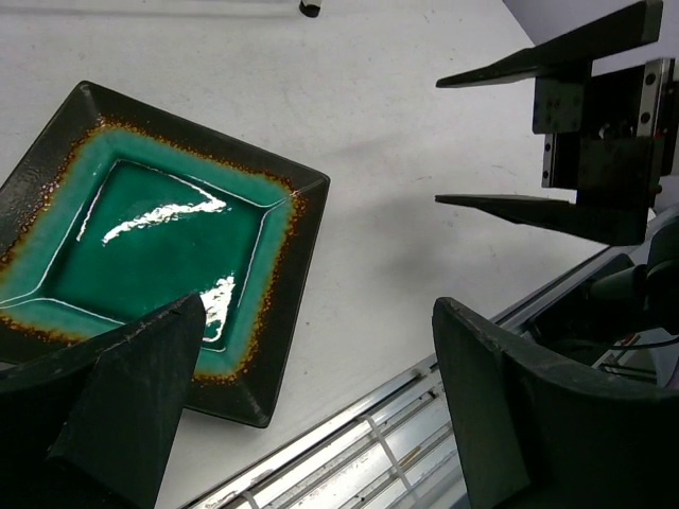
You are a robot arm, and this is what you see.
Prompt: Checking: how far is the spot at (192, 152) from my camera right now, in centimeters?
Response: 32.8 centimeters

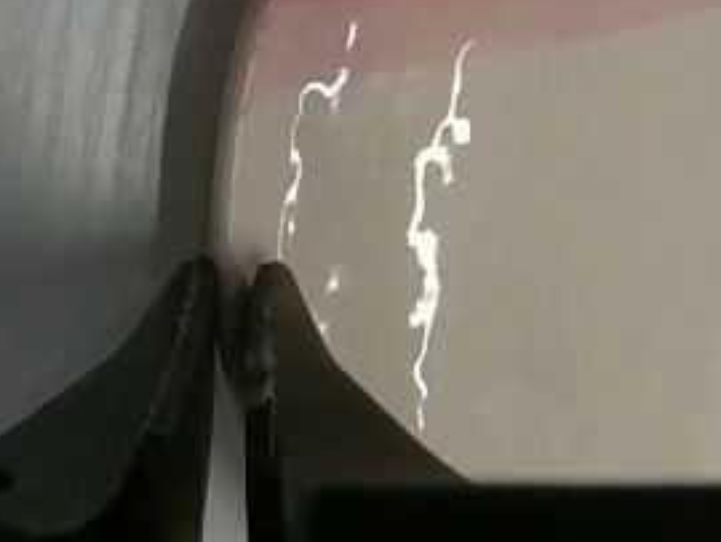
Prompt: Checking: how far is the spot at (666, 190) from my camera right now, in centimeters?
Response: 18.8 centimeters

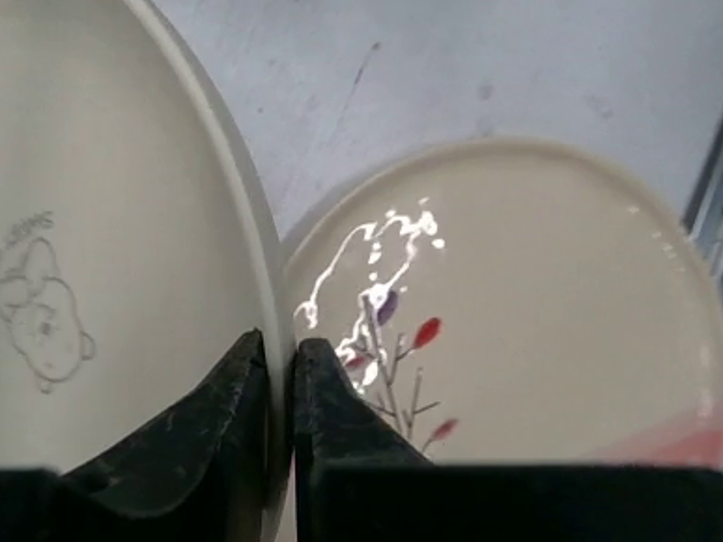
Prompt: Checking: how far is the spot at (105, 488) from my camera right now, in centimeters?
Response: 7.2 centimeters

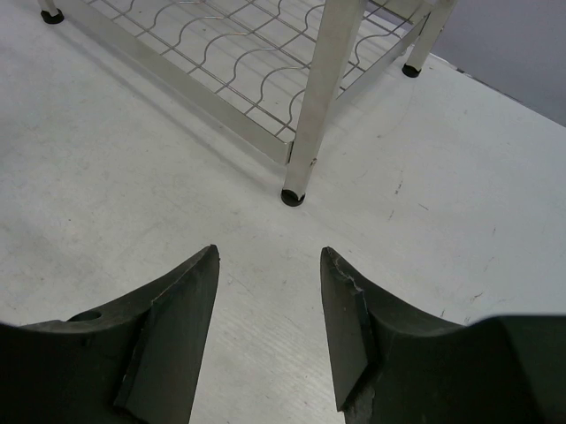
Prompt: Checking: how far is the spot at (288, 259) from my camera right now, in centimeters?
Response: 31.3 centimeters

